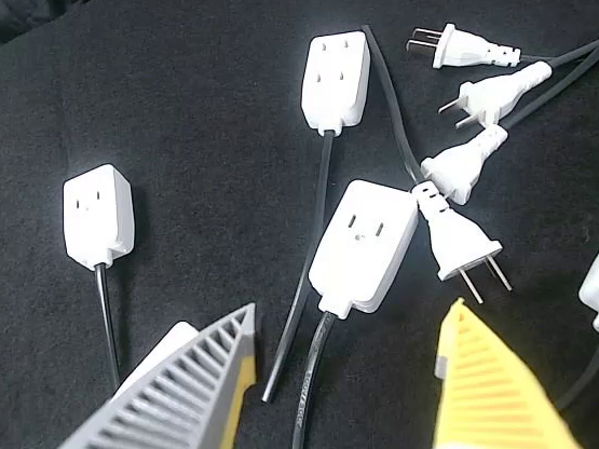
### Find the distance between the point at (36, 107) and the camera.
approximately 32.6 cm

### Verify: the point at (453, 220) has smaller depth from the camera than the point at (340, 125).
yep

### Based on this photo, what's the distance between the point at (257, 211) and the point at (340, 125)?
approximately 5.8 cm

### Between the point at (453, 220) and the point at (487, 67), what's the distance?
approximately 9.8 cm

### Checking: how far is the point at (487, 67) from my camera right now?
approximately 24.6 cm

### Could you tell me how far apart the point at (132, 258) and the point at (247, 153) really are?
approximately 8.0 cm

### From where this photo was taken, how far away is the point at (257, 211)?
approximately 23.8 cm

